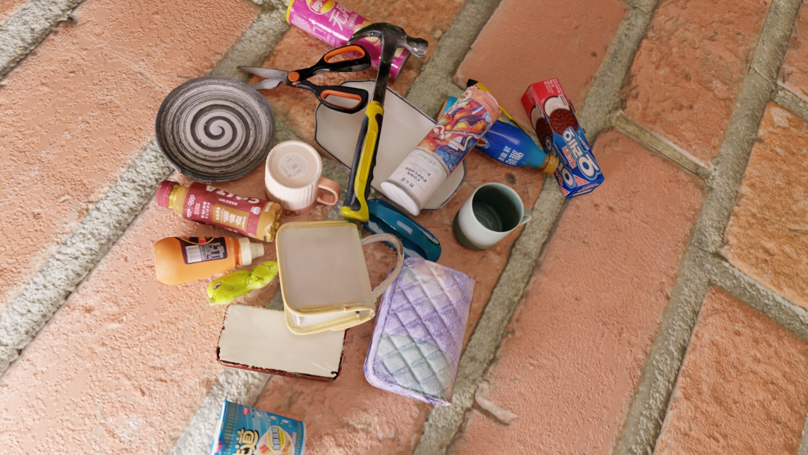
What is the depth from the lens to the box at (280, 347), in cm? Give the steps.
Edge pixels: (220, 333), (342, 353)
True span across the line of sight ≈ 17.0 cm
Span in pixels = √((342 - 220)² + (353 - 333)²) = 124 px
Focal length ≈ 580 px
Distance = focal length × true span / span in pixels = 580 × 17.0 / 124 = 79.5 cm
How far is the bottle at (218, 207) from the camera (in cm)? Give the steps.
Edge pixels: (156, 191), (280, 224)
True span across the line of sight ≈ 18.6 cm
Span in pixels = √((280 - 156)² + (224 - 191)²) = 128 px
Distance = focal length × true span / span in pixels = 580 × 18.6 / 128 = 84.3 cm
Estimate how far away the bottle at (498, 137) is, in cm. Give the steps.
Edge pixels: (440, 110), (556, 168)
True span across the line of sight ≈ 21.9 cm
Span in pixels = √((556 - 440)² + (168 - 110)²) = 130 px
Distance = focal length × true span / span in pixels = 580 × 21.9 / 130 = 97.7 cm
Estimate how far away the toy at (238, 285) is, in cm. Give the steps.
Edge pixels: (208, 297), (277, 264)
True span across the line of sight ≈ 10.7 cm
Span in pixels = √((277 - 208)² + (297 - 264)²) = 76 px
Distance = focal length × true span / span in pixels = 580 × 10.7 / 76 = 81.7 cm
